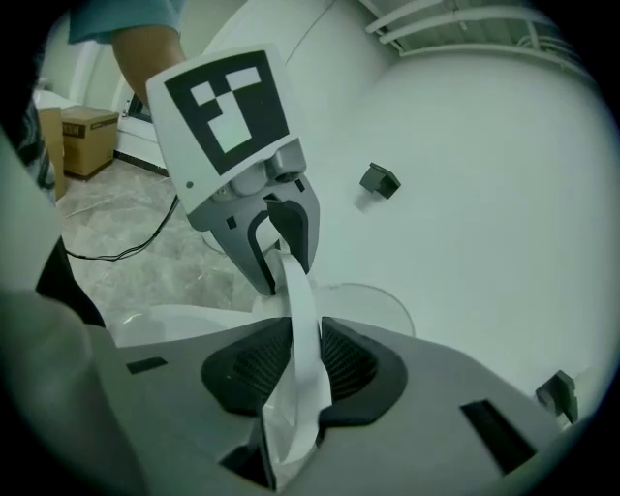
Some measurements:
The camera's distance to pixel (331, 125) is greater than its distance to pixel (354, 177) by 36.8 centimetres.
The z-distance from the camera to pixel (357, 120) is 109.6 centimetres.
The range from the camera to pixel (416, 264) is 51.0 centimetres.
The depth of pixel (225, 244) is 10.5 centimetres.
